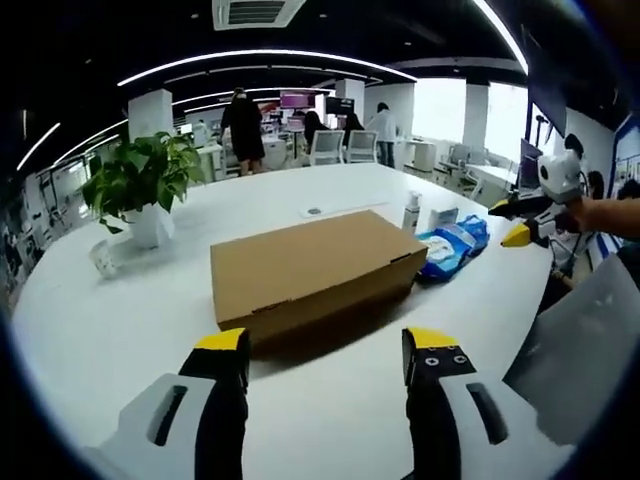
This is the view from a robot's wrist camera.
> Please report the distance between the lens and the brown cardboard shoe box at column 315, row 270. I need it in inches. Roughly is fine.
10 in
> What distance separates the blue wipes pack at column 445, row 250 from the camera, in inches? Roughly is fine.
16 in
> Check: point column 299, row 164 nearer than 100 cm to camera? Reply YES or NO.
NO
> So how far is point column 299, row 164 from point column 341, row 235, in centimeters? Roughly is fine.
315 cm
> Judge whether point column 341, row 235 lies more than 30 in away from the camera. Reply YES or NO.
NO
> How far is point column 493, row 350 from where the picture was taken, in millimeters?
214 mm
